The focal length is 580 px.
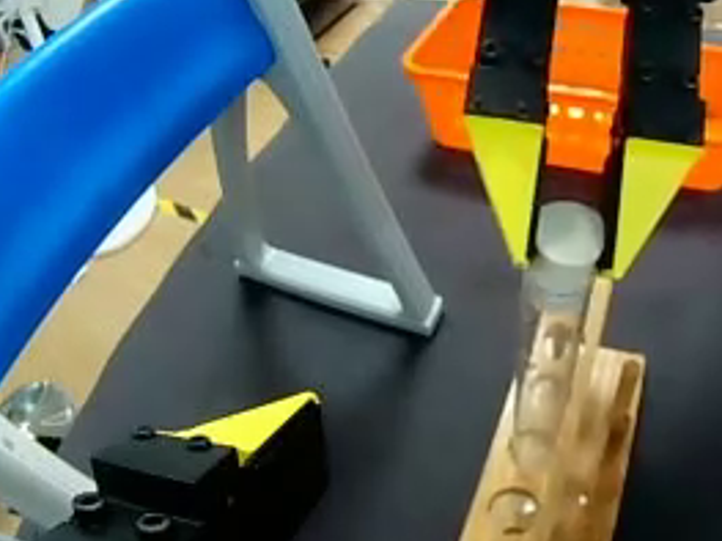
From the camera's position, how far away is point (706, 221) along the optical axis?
399mm

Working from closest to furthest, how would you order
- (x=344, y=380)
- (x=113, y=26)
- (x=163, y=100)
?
(x=113, y=26) → (x=163, y=100) → (x=344, y=380)

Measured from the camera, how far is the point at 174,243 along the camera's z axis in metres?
1.70

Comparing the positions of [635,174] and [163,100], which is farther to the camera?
[163,100]

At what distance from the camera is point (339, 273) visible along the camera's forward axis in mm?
426

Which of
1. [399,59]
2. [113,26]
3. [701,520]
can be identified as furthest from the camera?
[399,59]

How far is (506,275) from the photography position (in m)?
0.41

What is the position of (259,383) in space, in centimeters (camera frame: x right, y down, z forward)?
(-7.3, 7.8, 39.7)

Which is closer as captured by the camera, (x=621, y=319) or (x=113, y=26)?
(x=113, y=26)

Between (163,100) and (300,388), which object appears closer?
(163,100)

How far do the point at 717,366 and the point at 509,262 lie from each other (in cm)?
16.7

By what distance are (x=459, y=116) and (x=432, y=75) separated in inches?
1.83

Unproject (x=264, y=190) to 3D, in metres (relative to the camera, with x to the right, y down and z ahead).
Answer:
(-0.088, -0.069, 0.520)

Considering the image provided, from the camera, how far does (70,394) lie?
4.689 feet

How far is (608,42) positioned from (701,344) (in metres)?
0.31

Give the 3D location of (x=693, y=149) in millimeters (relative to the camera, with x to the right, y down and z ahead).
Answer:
(80, -29, 123)

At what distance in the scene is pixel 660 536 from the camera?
0.27 meters

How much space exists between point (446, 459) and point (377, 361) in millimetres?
84

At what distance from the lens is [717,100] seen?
18.03 inches

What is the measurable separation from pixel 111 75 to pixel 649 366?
34.0 centimetres

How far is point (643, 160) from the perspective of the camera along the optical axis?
5.02 inches

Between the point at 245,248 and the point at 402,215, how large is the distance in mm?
129

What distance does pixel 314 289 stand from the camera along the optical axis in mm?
421
